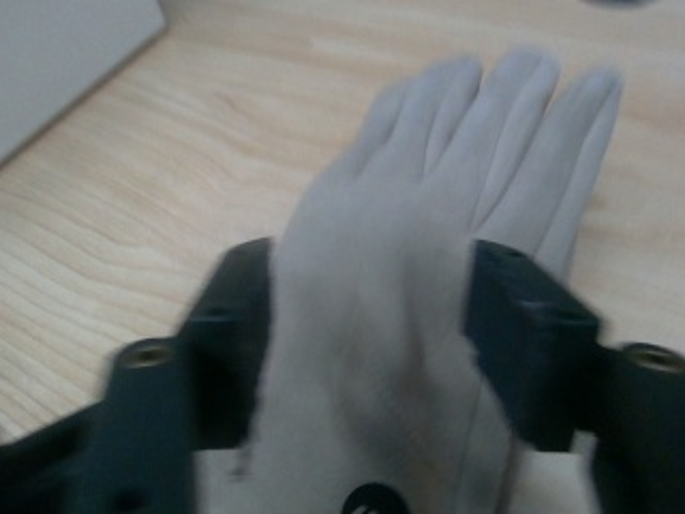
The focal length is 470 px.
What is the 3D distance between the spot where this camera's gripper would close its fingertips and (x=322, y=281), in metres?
0.01

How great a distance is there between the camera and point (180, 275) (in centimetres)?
18.1

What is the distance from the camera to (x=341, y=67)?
24.8cm

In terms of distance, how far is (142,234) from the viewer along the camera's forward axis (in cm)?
19.5

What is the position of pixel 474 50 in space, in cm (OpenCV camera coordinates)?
(6.9, -10.8, 24.5)

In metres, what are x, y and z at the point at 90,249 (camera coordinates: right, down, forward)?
(-0.107, -0.003, 0.193)

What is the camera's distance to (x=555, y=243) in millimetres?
137

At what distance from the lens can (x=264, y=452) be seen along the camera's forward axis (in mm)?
101

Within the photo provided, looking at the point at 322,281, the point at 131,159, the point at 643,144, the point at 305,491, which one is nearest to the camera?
the point at 305,491

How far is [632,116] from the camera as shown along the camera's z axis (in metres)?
0.20

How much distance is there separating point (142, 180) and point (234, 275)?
15.7cm

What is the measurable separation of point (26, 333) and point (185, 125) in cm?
12.1

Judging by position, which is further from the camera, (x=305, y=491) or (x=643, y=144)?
(x=643, y=144)

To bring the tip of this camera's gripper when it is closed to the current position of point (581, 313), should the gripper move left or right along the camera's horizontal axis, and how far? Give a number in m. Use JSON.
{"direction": "right", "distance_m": 0.030}

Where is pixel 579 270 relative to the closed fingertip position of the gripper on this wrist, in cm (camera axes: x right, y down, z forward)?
(7.7, -0.2, 5.2)

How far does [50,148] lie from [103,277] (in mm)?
99

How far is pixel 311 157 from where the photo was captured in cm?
21.1

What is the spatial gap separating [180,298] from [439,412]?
111 millimetres

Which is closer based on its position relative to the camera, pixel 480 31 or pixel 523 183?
pixel 523 183

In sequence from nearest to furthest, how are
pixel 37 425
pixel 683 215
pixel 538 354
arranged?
pixel 538 354 → pixel 37 425 → pixel 683 215

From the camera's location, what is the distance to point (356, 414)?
0.10 meters

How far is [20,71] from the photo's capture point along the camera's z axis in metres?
0.22

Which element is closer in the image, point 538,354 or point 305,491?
point 538,354

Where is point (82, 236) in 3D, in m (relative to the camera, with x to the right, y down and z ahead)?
(-0.114, -0.009, 0.198)

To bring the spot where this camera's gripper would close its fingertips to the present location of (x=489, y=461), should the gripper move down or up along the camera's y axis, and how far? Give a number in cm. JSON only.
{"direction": "down", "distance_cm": 3.7}

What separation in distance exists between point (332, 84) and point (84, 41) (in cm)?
13.7

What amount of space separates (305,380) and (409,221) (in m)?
0.05
